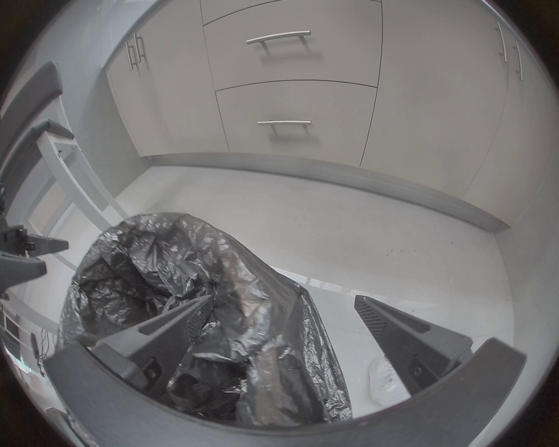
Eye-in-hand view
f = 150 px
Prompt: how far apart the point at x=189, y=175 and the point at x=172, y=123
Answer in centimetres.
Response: 26.5 cm

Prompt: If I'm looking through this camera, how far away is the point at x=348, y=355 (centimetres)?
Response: 21.2 cm

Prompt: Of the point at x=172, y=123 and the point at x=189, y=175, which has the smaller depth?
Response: the point at x=172, y=123

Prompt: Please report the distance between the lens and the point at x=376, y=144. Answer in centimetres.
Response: 33.3 cm

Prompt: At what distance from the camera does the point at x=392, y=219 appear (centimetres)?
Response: 41.0 cm

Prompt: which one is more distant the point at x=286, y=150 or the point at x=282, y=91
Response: the point at x=286, y=150

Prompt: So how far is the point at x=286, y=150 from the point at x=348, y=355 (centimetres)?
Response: 54.5 cm

